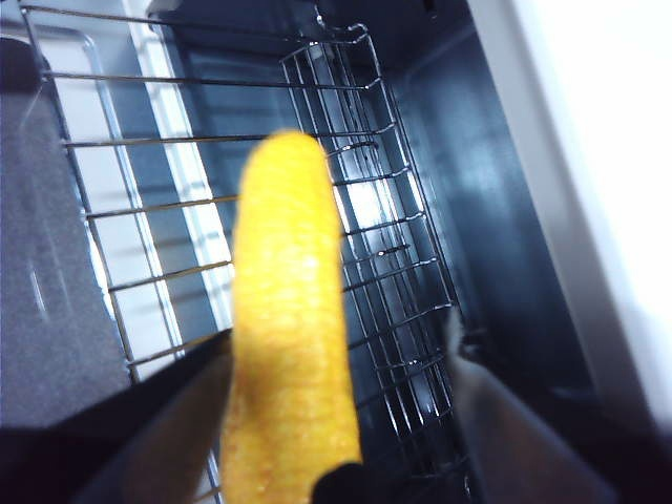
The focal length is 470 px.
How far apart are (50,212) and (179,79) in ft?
0.294

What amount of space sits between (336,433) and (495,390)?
0.037m

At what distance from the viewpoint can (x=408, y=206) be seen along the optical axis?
1.076ft

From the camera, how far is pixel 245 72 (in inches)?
11.01

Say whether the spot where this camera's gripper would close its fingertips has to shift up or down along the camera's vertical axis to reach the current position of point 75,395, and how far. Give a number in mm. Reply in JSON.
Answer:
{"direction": "down", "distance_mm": 34}

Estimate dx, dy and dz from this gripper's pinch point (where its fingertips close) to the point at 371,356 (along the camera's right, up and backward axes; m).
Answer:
(0.017, -0.040, -0.158)

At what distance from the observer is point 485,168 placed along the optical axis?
0.299 m

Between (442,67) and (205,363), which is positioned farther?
(442,67)

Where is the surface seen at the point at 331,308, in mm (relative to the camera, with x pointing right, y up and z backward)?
(-3, -14, -113)

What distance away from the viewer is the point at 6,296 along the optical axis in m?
0.188

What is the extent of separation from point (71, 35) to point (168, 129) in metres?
0.060

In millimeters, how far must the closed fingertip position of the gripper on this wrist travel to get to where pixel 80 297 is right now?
134

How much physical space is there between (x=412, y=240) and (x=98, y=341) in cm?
20.0

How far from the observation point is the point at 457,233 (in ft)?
1.037

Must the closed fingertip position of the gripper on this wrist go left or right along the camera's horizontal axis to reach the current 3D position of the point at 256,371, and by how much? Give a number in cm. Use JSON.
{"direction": "left", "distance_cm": 1.9}

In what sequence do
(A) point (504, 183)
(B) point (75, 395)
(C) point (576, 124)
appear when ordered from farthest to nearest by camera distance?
(A) point (504, 183)
(B) point (75, 395)
(C) point (576, 124)

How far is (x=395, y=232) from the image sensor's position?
12.86 inches

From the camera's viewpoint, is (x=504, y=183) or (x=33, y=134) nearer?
(x=33, y=134)

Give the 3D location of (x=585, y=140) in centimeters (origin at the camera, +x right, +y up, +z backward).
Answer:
(4.8, 2.2, -9.4)

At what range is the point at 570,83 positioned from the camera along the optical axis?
0.095 m

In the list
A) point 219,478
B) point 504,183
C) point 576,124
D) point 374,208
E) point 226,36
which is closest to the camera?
point 219,478

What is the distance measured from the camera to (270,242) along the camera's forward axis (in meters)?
0.117

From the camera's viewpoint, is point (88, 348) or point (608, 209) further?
point (88, 348)

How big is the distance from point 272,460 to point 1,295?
0.151 meters

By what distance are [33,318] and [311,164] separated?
0.141m

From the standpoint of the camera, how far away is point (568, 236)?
0.097 m

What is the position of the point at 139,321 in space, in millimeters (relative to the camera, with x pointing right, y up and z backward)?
(-94, -33, -217)
